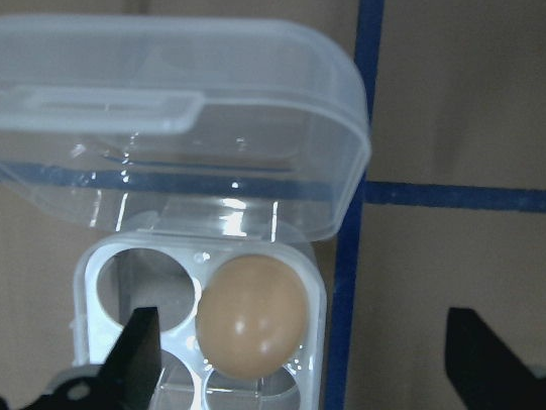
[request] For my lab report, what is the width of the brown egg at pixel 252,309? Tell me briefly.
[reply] Measured across, the brown egg at pixel 252,309 comes to 0.039 m.
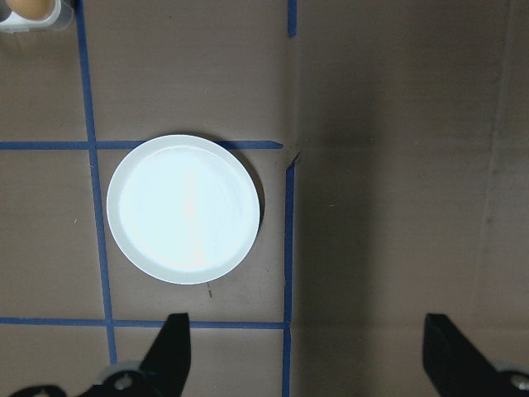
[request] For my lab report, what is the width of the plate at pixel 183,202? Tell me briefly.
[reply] Measured across, the plate at pixel 183,202 comes to 0.182 m.
